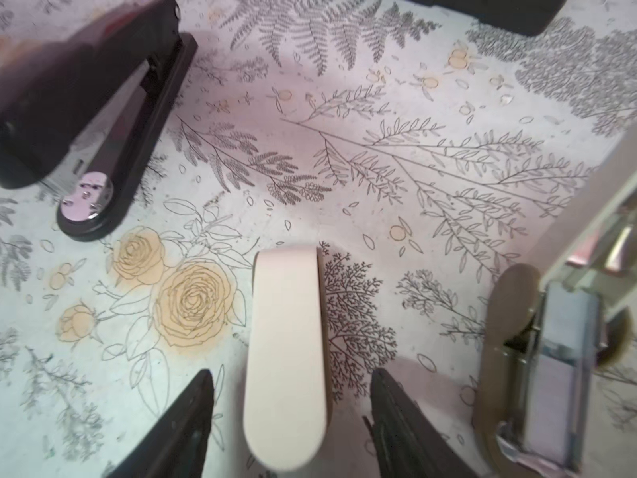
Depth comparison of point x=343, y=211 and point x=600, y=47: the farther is point x=600, y=47.
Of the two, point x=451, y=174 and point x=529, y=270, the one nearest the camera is point x=529, y=270.
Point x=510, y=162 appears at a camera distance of 14 centimeters.
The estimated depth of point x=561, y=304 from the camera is 10 centimeters.
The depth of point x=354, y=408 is 10 centimeters.
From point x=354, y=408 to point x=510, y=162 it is 13 centimeters.
